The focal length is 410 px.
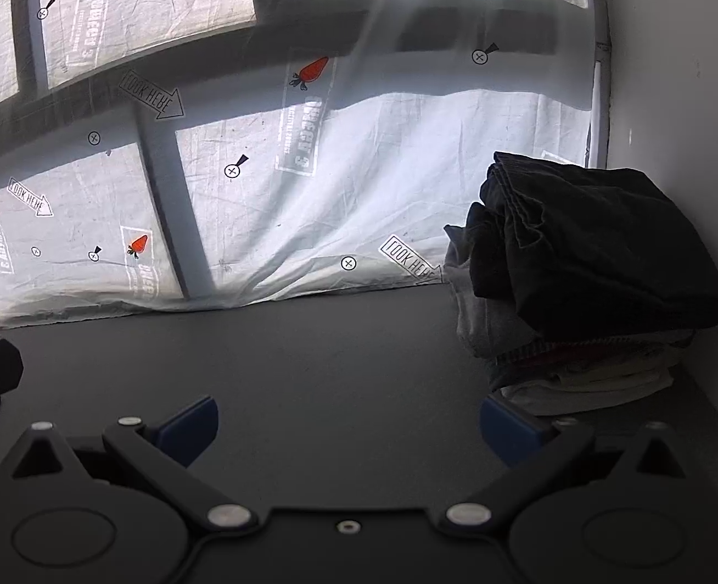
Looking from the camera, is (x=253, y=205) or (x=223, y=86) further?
(x=253, y=205)

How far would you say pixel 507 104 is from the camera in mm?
625

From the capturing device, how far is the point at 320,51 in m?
0.573

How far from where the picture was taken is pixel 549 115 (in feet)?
2.041

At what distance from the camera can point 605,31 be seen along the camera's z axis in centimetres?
52.5

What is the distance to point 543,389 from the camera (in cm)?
48.0

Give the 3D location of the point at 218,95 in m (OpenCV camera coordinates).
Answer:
(-0.236, -0.330, 0.603)

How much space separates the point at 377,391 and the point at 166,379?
1.143ft

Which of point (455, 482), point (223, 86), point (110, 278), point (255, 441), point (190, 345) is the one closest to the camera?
point (455, 482)

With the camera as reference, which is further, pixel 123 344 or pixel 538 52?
pixel 123 344

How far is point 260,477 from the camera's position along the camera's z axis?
1.469 ft

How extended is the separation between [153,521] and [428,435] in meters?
0.472

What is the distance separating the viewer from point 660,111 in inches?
18.43

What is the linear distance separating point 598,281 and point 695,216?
29.2 centimetres

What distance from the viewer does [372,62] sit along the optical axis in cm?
58.4

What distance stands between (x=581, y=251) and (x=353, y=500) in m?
0.357

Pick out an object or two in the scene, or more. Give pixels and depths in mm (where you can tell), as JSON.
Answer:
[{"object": "dark grey table", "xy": [332, 355], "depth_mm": 638}, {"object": "folded black garment", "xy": [612, 250], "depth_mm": 379}, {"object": "white wall", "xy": [700, 80]}]

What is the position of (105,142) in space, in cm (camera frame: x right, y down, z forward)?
(-47.5, -28.4, 62.5)
